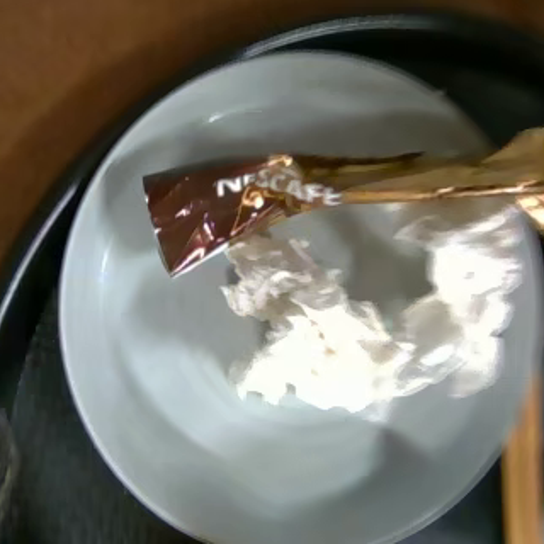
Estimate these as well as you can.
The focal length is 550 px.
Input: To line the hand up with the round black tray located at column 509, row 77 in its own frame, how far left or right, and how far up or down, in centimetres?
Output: Right 10.4 cm and up 2.8 cm.
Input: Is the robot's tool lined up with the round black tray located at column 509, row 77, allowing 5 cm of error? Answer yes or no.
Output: No.
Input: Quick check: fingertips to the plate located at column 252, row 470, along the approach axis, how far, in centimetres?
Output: About 8.2 cm.
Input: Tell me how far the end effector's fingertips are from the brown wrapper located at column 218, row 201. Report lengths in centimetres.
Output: About 10.7 cm.
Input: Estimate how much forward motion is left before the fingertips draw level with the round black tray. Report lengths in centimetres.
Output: About 19.0 cm.
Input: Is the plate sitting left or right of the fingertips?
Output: Left.
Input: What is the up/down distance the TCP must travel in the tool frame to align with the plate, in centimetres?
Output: Down 10.2 cm.
